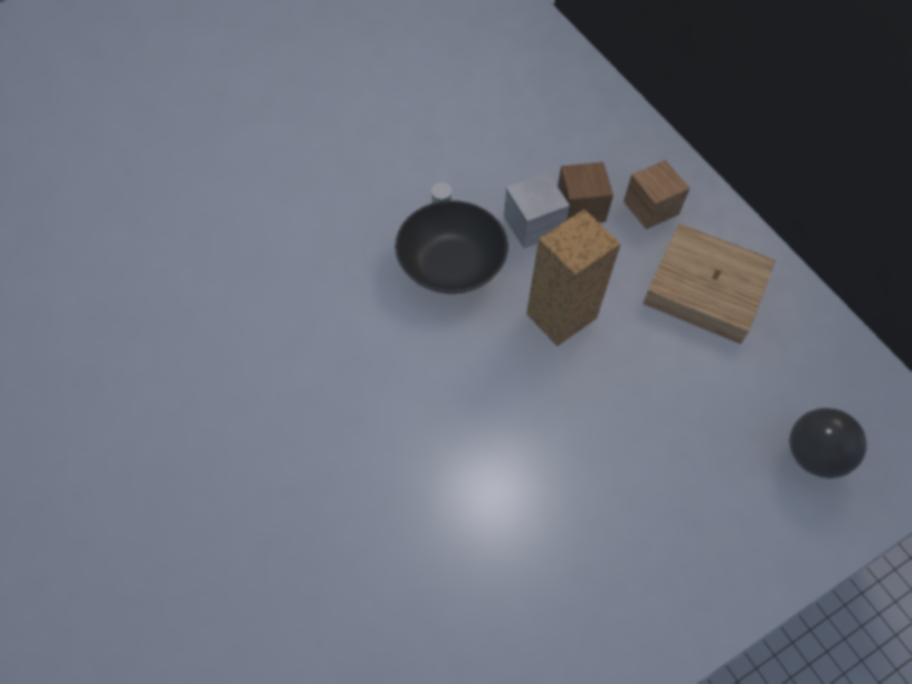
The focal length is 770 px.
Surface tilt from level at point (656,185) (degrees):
0
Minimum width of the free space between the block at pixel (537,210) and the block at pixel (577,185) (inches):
0.2
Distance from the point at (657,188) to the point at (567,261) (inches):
7.9
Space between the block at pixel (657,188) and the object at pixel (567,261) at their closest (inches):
4.5
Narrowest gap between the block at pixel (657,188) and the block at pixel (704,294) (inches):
0.8
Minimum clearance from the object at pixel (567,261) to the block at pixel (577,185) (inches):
3.0
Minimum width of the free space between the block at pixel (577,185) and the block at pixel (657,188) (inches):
1.0
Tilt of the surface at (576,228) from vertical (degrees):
90
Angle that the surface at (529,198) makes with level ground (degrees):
0
